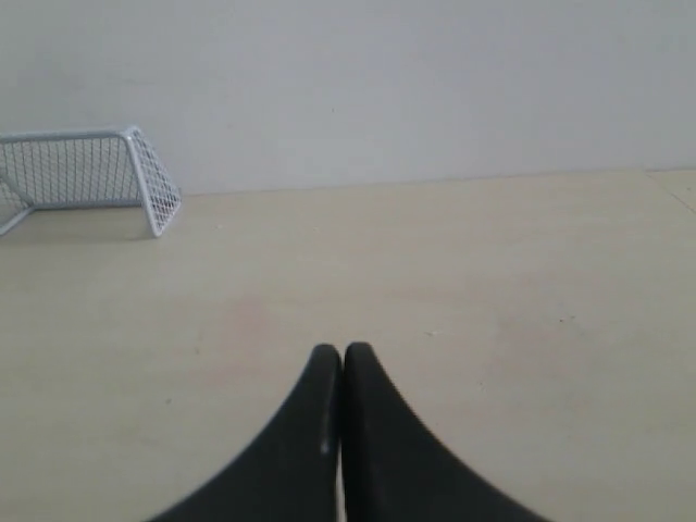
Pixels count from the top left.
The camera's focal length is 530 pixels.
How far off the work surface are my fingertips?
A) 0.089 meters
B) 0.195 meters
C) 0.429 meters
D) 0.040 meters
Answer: B) 0.195 meters
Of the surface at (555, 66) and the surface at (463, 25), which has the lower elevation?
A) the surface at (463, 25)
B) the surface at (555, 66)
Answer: B) the surface at (555, 66)
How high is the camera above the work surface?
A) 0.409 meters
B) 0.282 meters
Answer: B) 0.282 meters
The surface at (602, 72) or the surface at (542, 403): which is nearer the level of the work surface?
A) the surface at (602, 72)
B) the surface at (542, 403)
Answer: B) the surface at (542, 403)
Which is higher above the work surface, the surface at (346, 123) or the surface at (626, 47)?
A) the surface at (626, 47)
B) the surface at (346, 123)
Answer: A) the surface at (626, 47)
